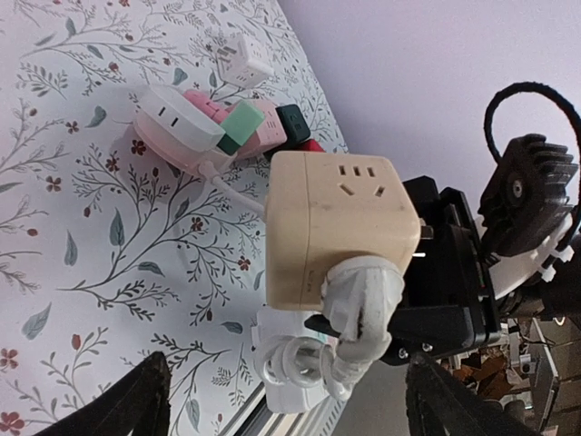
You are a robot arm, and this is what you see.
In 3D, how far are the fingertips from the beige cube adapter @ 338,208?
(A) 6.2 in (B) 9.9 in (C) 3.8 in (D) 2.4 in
(D) 2.4 in
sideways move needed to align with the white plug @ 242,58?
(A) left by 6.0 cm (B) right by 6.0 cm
(A) left by 6.0 cm
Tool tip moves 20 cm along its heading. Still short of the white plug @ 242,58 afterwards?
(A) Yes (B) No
(A) Yes
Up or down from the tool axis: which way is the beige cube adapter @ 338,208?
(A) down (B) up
(B) up
